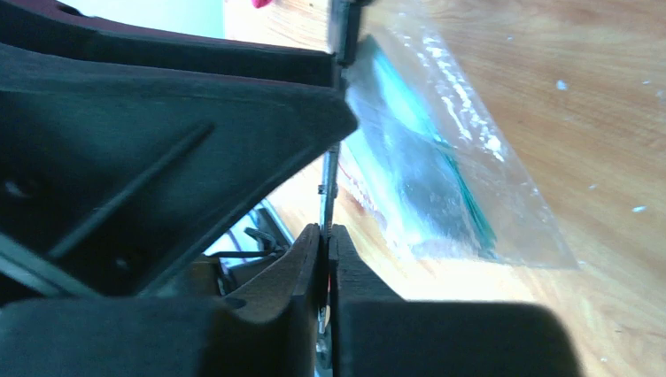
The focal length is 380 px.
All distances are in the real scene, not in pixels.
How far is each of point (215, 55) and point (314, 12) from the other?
19.1cm

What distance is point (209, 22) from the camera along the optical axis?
0.519 m

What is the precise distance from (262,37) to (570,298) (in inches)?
13.66

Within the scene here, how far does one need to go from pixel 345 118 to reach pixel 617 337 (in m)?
0.123

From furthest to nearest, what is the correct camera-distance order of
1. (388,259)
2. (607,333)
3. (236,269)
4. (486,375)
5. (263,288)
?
1. (236,269)
2. (388,259)
3. (607,333)
4. (263,288)
5. (486,375)

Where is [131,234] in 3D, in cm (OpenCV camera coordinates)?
(-5.7, 1.3, 10.8)

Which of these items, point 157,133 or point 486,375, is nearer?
point 486,375

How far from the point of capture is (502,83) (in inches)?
5.91

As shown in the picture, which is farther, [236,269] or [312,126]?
[236,269]

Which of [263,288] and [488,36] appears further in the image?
[488,36]

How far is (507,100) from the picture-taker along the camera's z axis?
14.9 cm

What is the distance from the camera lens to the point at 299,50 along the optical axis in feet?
0.364

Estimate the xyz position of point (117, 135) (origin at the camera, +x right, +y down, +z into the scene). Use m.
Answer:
(-0.052, -0.013, 0.093)

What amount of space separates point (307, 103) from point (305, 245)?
1.78 inches

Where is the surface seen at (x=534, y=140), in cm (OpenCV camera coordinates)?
(7.7, -1.8, 14.3)

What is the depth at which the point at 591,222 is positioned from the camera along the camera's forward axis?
0.427 feet

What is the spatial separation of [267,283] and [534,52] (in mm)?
123

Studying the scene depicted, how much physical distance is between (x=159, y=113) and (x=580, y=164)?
0.438ft

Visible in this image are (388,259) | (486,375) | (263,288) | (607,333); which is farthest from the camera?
(388,259)

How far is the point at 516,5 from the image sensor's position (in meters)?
0.138

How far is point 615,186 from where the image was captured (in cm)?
12.1

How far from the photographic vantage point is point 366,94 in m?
0.125

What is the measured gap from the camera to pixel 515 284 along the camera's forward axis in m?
0.164
